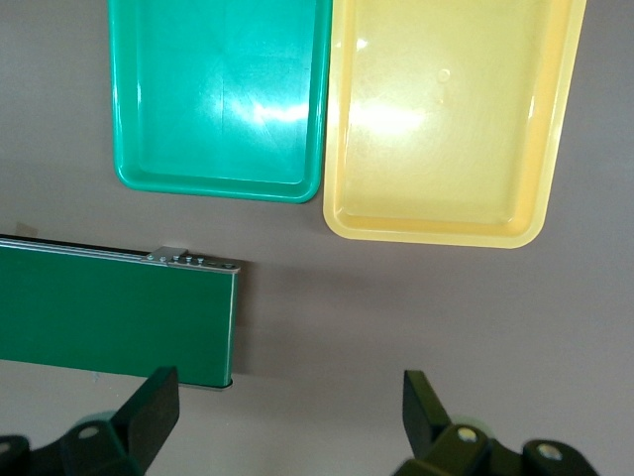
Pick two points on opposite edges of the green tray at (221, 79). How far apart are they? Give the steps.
Physical span: about 24.9 cm
Edges: (113, 101), (324, 101)
Span in the image = 324 - 113 = 211 px
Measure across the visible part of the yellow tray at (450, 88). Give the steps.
Physical span: about 26.3 cm
Edges: (329, 111), (561, 125)
Span in the image = sqrt((561 - 329)^2 + (125 - 111)^2) = 232 px
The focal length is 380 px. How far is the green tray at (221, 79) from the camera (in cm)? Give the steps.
Depth = focal length * physical span / span in the image = 380 * 24.9 / 211 = 44.8 cm
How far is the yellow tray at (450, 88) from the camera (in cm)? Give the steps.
Depth = focal length * physical span / span in the image = 380 * 26.3 / 232 = 43.1 cm
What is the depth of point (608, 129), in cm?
45.4
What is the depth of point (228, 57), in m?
0.454
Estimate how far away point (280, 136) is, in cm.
47.2
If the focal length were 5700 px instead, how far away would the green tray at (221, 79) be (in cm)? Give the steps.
Depth = focal length * physical span / span in the image = 5700 * 24.9 / 211 = 672.7 cm
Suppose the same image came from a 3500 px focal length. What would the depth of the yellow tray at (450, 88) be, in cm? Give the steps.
Depth = focal length * physical span / span in the image = 3500 * 26.3 / 232 = 396.8 cm
